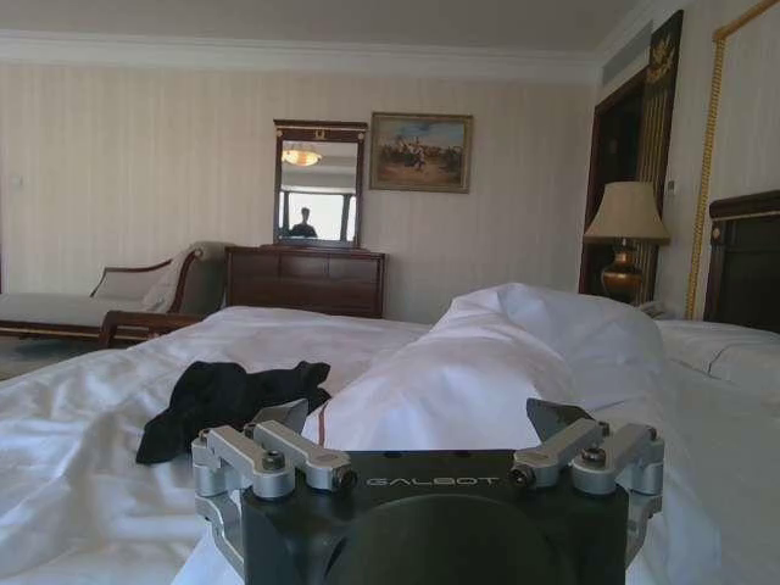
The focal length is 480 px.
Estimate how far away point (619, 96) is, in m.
3.200
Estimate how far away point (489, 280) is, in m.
3.826
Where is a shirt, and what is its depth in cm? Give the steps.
Location: (226, 400)
Edges: (147, 423), (327, 363)
Size in pixels = √((327 − 147)² + (423 − 363)²) = 190 px
Actual size ≈ 28.0 cm
Distance from the camera = focal length × actual size / size in pixels = 480 × 28.0 / 190 = 70.7 cm
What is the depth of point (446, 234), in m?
3.812
